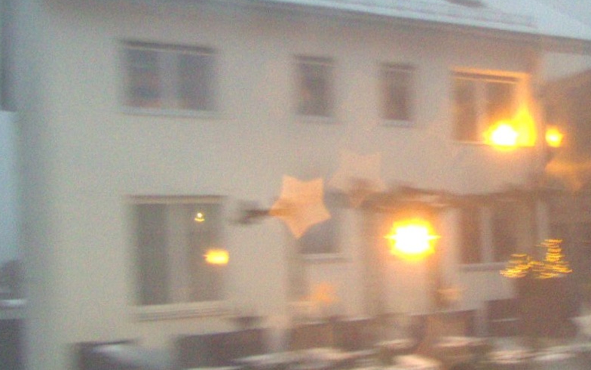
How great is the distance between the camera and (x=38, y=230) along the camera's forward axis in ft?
53.9

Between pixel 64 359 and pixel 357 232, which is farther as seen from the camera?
pixel 357 232

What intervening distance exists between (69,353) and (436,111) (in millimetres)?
9142

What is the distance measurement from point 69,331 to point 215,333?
254 centimetres

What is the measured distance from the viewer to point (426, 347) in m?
10.8

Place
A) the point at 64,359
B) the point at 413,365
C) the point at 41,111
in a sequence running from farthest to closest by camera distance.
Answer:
the point at 41,111
the point at 64,359
the point at 413,365

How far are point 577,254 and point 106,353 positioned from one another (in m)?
10.4

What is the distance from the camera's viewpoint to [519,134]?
1826 cm

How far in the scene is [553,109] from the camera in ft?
58.3

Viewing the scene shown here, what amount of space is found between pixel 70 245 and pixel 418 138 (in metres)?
7.67

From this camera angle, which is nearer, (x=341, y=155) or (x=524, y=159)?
(x=341, y=155)

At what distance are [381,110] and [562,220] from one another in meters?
5.00

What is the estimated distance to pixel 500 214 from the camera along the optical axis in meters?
18.2

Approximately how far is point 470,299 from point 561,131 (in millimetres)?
4604

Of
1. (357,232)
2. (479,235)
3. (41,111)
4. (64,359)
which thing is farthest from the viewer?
(479,235)

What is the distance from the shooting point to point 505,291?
56.3ft

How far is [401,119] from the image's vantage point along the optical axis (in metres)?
16.8

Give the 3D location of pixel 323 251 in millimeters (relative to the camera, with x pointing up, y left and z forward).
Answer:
(-1360, -592, 15685)

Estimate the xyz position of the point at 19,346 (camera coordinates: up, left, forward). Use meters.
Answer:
(-5.01, 8.87, 24.40)

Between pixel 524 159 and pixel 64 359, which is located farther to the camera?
pixel 524 159

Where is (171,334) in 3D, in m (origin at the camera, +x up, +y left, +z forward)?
(-2.70, 2.31, 14.02)

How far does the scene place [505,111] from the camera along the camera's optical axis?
18.9 m

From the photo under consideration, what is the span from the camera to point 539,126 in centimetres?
1772
